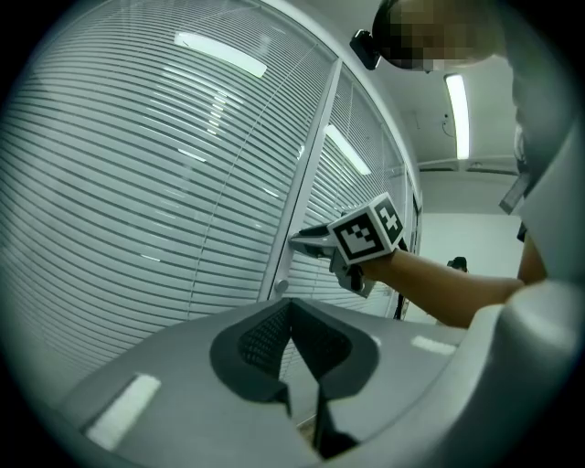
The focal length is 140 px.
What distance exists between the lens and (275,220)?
331mm

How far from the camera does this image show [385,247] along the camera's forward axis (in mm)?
143

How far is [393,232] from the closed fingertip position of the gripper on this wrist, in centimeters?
13.4

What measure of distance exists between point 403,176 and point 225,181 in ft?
5.830

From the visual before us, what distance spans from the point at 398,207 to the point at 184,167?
1434mm

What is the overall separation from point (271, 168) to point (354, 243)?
26.1cm

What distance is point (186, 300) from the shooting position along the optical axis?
213mm

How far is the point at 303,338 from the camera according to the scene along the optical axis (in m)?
0.085

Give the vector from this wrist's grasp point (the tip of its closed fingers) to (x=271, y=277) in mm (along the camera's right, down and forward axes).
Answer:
(-58, 50, 199)

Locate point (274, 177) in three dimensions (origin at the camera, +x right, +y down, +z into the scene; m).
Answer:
(-0.046, -0.135, 0.323)

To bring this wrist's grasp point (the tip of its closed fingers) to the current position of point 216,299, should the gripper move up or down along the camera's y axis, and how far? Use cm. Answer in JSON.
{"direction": "down", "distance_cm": 8.6}

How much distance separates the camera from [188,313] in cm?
21.4

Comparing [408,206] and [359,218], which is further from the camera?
[408,206]

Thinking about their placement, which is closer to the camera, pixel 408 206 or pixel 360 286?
pixel 360 286

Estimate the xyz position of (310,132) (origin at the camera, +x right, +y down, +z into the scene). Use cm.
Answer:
(5.2, -31.1, 37.3)

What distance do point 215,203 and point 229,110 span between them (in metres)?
0.224

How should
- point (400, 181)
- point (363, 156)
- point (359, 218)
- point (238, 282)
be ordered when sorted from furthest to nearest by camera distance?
1. point (400, 181)
2. point (363, 156)
3. point (238, 282)
4. point (359, 218)

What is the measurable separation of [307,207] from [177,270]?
13.36 inches

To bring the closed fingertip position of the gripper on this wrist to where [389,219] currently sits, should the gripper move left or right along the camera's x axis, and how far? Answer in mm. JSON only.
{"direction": "right", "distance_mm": 113}

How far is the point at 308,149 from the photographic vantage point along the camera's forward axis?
1.174ft

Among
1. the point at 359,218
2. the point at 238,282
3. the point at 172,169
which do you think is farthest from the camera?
the point at 238,282

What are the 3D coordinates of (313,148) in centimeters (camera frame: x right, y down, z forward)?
(5.8, -24.0, 35.5)

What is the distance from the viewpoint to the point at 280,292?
30.6 cm

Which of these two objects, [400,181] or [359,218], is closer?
[359,218]

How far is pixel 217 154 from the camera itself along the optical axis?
0.238m

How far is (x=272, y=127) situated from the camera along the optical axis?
307mm

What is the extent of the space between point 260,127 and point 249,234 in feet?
0.870
